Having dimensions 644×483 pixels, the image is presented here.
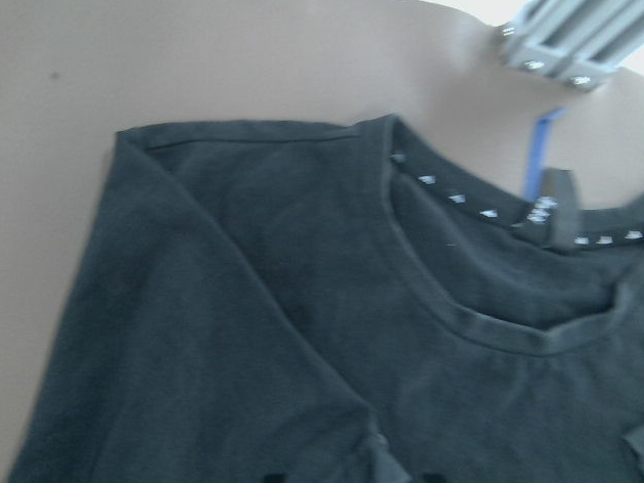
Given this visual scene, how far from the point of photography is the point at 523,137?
0.984 ft

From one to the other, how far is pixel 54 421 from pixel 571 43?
1.102ft

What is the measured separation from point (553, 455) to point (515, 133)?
0.188m

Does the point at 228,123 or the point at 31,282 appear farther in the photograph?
the point at 228,123

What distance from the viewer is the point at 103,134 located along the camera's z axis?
25.3cm

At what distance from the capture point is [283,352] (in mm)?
239

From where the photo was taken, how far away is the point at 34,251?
0.232 metres

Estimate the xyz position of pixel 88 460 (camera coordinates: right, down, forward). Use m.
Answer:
(-0.103, 0.097, 0.209)

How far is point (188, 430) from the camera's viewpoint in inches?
8.73

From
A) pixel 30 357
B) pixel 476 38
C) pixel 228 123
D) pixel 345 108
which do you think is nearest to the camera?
pixel 30 357

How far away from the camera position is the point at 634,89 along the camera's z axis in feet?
1.062

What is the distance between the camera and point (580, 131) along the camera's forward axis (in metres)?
0.308

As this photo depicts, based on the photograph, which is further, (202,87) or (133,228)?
(202,87)

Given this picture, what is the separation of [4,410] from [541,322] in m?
0.274

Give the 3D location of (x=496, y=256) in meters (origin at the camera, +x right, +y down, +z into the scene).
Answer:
(0.100, 0.009, 0.274)

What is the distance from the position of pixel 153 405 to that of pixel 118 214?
3.73 inches

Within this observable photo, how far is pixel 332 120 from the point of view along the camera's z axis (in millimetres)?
280

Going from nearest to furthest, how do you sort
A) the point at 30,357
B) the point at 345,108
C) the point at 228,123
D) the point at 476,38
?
1. the point at 30,357
2. the point at 228,123
3. the point at 345,108
4. the point at 476,38

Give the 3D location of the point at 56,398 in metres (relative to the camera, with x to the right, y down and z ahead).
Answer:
(-0.118, 0.070, 0.211)

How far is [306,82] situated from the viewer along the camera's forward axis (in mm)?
283

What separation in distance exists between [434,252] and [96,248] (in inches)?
6.98

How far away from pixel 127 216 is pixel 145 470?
120mm

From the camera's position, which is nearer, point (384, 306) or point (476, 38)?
point (384, 306)
